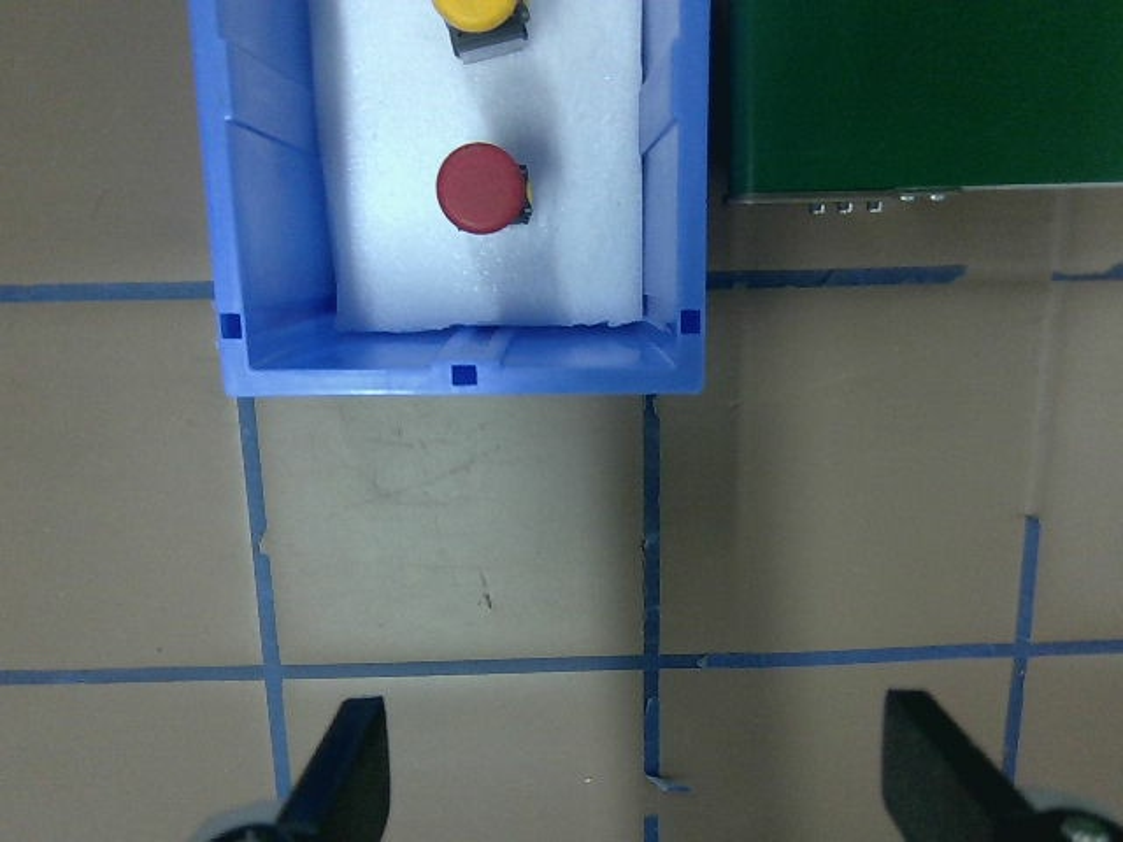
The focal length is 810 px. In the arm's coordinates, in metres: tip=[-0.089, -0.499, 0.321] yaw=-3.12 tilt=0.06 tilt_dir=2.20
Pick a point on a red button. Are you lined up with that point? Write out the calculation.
Red button: pixel (481, 183)
Going straight down, the gripper lands at: (573, 432)
Offset right in the image ≈ -0.040 m
Offset up in the image ≈ 0.131 m
Image right, in the arm's axes = (cos(yaw), sin(yaw)) = (cos(-3.12), sin(-3.12)) = (-1.000, -0.022)
Image up, in the arm's axes = (-sin(yaw), cos(yaw)) = (0.022, -1.000)
Move = offset right * image right + offset up * image up = -0.040 * (-1.000, -0.022) + 0.131 * (0.022, -1.000) = (0.043, -0.130) m
Target = tip + move = (-0.089, -0.499) + (0.043, -0.130) = (-0.046, -0.629) m
Length of the move = sqrt(0.043^2 + (-0.130)^2) = 0.137 m
Lined up (within 0.02 m)? 0.137 >= 0.02, so no
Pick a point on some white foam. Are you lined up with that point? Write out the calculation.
White foam: pixel (399, 100)
Going straight down, the gripper lands at: (573, 432)
Offset right in the image ≈ -0.086 m
Offset up in the image ≈ 0.182 m
Image right, in the arm's axes = (cos(yaw), sin(yaw)) = (cos(-3.12), sin(-3.12)) = (-1.000, -0.022)
Image up, in the arm's axes = (-sin(yaw), cos(yaw)) = (0.022, -1.000)
Move = offset right * image right + offset up * image up = -0.086 * (-1.000, -0.022) + 0.182 * (0.022, -1.000) = (0.090, -0.180) m
Target = tip + move = (-0.089, -0.499) + (0.090, -0.180) = (0.001, -0.679) m
Length of the move = sqrt(0.090^2 + (-0.180)^2) = 0.201 m
Lined up (within 0.02 m)? 0.201 >= 0.02, so no
